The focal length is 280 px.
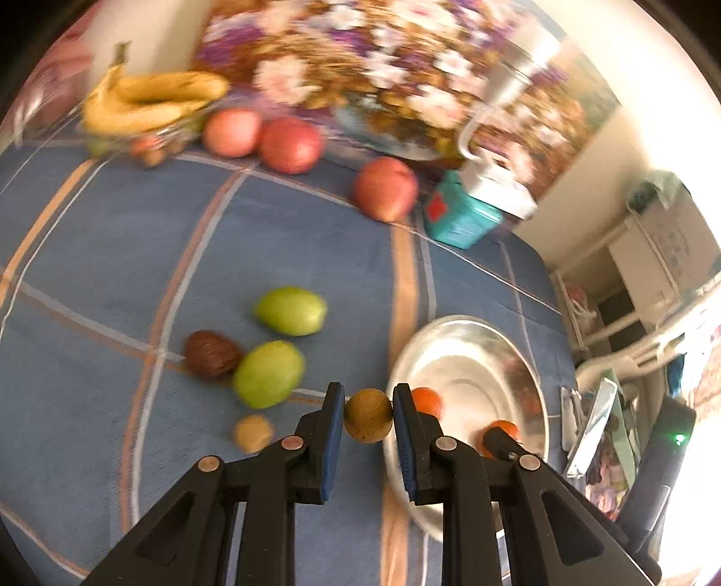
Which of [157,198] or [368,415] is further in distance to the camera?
[157,198]

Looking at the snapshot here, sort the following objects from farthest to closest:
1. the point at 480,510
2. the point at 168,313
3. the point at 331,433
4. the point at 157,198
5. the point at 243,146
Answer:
the point at 243,146 > the point at 157,198 > the point at 168,313 > the point at 331,433 > the point at 480,510

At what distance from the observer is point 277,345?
179 mm

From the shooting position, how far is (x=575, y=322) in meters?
0.498

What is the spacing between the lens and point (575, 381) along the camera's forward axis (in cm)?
40.8

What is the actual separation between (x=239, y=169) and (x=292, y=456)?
0.307 m

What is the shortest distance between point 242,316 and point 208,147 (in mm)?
225

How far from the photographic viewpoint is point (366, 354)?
0.238 meters

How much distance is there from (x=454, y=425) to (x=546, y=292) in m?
0.403

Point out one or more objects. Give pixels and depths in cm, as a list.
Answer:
- small tan fruit [253, 433]: 15.7 cm
- small brown round fruit [367, 415]: 11.6 cm
- dark brown fruit [212, 354]: 16.1 cm
- steel bowl [451, 347]: 28.0 cm

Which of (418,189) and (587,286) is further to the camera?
(587,286)

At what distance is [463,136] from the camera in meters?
0.244

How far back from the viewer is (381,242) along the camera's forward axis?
11.93 inches

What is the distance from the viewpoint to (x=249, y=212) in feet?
0.799

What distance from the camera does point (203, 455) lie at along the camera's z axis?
0.148 m

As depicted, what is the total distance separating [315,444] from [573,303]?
2.173 ft

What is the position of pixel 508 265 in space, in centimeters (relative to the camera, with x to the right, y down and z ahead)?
(25.7, -9.2, 44.1)

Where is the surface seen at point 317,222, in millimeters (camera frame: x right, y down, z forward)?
(-50, -99, 276)
